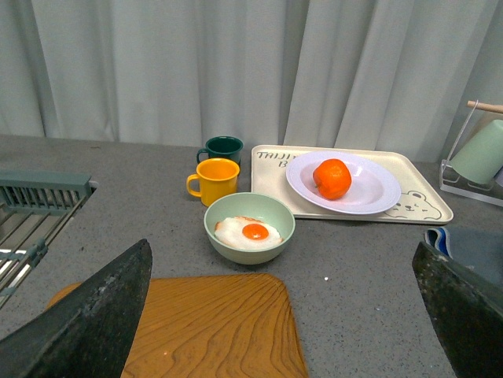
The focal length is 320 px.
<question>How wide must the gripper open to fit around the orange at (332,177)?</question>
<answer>66 millimeters.</answer>
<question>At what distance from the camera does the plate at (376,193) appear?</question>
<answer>629 millimeters.</answer>
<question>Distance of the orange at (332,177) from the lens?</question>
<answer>572 millimeters.</answer>
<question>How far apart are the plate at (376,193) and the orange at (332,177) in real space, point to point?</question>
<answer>122 millimeters.</answer>
